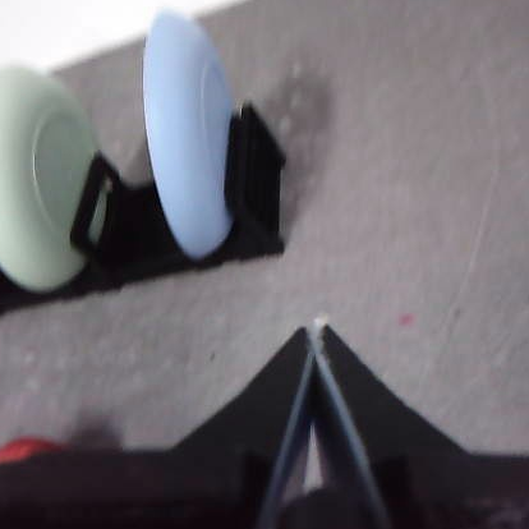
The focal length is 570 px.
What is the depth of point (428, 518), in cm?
5.3
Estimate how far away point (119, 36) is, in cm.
80.1
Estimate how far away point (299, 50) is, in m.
0.647
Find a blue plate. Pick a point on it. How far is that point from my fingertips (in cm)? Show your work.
Where the fingertips would meet: pixel (316, 340), depth ≈ 13.4 cm
Blue plate: pixel (188, 102), depth ≈ 38.2 cm
Forward = object depth − fingertip depth = 38.2 − 13.4 = 24.8 cm
Right of the fingertips ≈ -8.5 cm
Down from the fingertips ≈ -11.0 cm
Straight-line distance = √(forward² + right² + down²) = √(24.8² + (-8.5)² + (-11.0)²) = 28.4 cm
